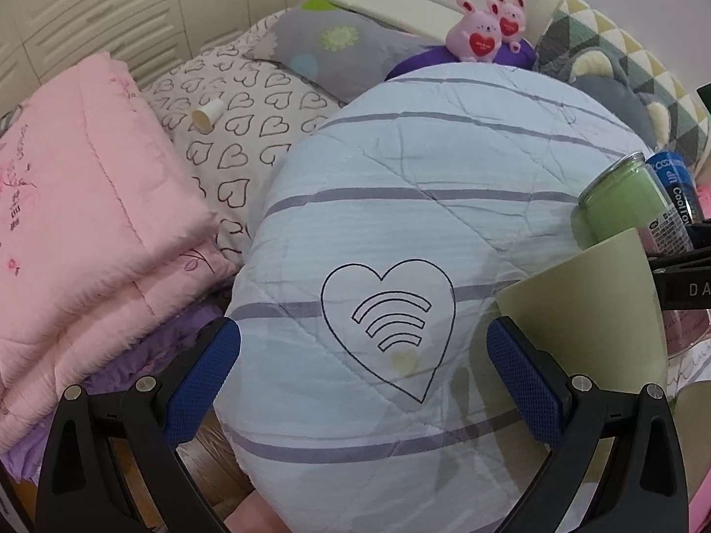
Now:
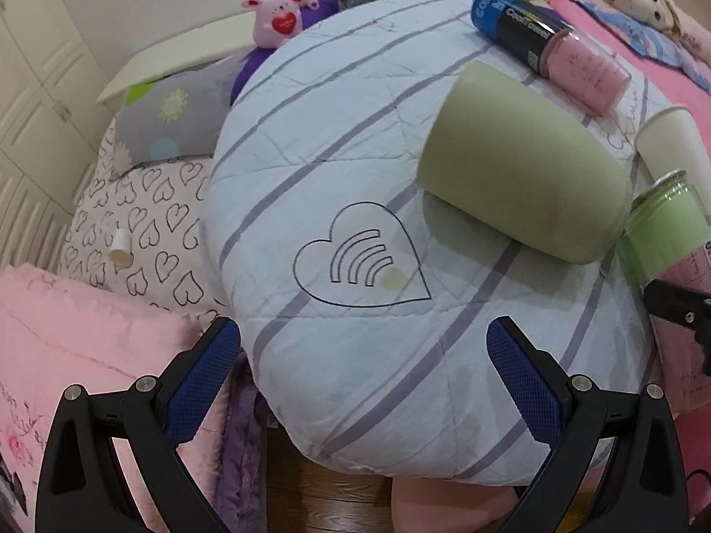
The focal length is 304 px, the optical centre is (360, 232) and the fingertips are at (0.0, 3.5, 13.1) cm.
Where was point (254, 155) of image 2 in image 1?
[376, 140]
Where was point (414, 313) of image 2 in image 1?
[396, 403]
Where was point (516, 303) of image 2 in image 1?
[481, 460]
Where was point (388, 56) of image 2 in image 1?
[554, 147]
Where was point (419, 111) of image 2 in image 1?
[546, 222]
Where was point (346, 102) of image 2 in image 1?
[491, 160]
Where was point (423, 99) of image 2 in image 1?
[554, 213]
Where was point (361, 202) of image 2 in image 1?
[436, 266]
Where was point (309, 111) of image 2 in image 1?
[454, 142]
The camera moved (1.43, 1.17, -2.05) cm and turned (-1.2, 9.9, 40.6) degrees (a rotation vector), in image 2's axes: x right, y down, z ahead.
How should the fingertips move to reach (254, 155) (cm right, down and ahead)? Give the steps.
Same point in image 1: (376, 140)
Lens distortion: small
With the camera's turn undone = (376, 140) rotated by (1.2, -9.9, -40.6) degrees = (259, 162)
Shift in y = 162 - 155 = 7 px, too small to triangulate
Estimated depth ≈ 20.2 cm
Right of the camera ≈ -7.5 cm
Down from the camera ≈ -5.5 cm
Offset = (right, down, depth) - fingertips = (-7.5, -5.5, 20.2) - (0.0, 3.5, 13.1) = (-7.5, -9.0, 7.1) cm
Between the fingers? no
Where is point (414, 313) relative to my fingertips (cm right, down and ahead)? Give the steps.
Same point in image 1: (396, 403)
Lens distortion: too large to triangulate
Estimated depth ≈ 14.3 cm
Right of the camera = (x - centre x) * depth / focal length = (414 - 360) * 14.3 / 304 = 2.5 cm
Down from the camera = (y - centre y) * depth / focal length = (313 - 232) * 14.3 / 304 = 3.8 cm
Offset = (right, down, depth) - fingertips = (2.5, 3.8, 14.3) - (0.0, 3.5, 13.1) = (2.5, 0.3, 1.2) cm
Between the fingers? maybe
